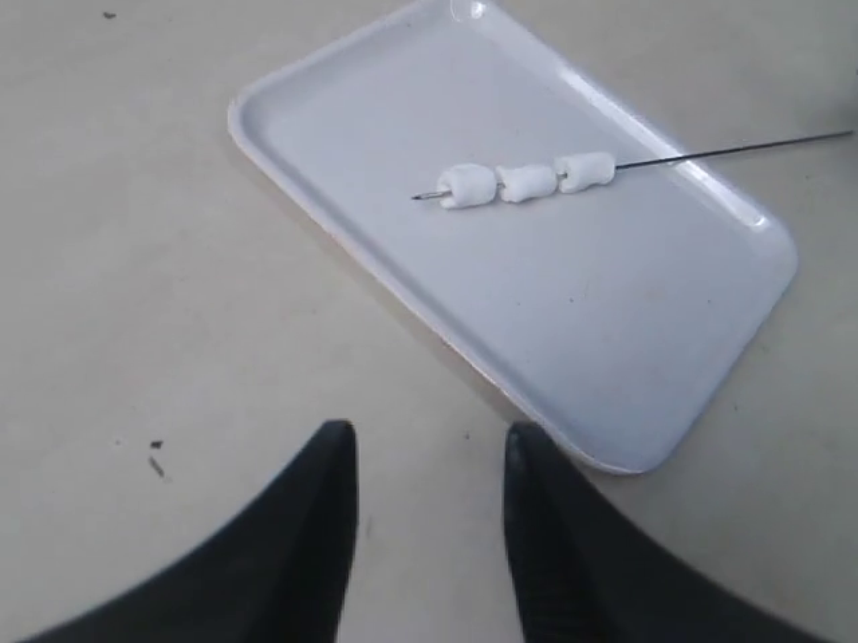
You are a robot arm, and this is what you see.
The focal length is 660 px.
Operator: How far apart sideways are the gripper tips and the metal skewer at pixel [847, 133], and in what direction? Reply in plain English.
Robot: Maybe 266 millimetres to the right.
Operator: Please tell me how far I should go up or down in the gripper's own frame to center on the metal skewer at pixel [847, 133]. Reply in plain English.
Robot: Shift 17 millimetres up to line up.
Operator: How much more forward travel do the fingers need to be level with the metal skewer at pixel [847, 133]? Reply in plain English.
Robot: Around 331 millimetres to go.
